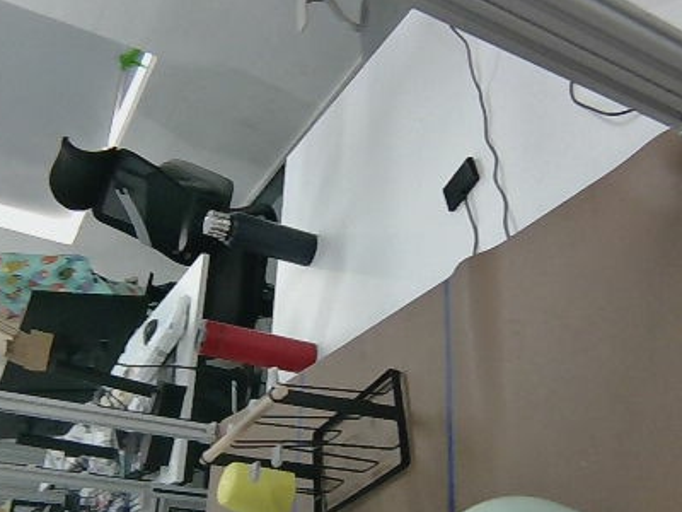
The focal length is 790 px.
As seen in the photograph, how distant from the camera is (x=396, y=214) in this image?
1.363 m

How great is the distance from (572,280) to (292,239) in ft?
3.006

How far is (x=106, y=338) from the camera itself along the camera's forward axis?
2.355m

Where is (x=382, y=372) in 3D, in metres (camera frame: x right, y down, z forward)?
(0.056, 0.158, 1.054)

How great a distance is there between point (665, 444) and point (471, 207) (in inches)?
23.21

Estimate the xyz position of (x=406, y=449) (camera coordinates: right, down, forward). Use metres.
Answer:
(0.080, 0.238, 0.951)

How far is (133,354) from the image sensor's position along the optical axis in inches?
107.02

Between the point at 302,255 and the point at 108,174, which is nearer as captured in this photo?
the point at 302,255

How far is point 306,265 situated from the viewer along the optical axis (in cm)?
166.2

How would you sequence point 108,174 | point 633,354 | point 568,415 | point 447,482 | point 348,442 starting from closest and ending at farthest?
point 633,354
point 568,415
point 447,482
point 348,442
point 108,174

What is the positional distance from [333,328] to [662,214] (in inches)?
33.43

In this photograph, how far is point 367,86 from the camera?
1622 mm

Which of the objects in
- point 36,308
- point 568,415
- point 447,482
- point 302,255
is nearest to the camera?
point 568,415

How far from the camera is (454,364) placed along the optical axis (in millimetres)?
914

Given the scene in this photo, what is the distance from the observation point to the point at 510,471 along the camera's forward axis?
77.8cm

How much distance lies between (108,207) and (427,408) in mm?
2609

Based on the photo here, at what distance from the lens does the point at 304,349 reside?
58.85 inches

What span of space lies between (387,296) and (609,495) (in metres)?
0.690

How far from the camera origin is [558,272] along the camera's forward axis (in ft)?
2.599

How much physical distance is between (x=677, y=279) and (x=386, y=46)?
1041 mm

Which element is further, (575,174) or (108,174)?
(108,174)

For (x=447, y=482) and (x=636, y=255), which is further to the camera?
(x=447, y=482)

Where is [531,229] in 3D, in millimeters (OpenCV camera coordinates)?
(205, -28, 850)
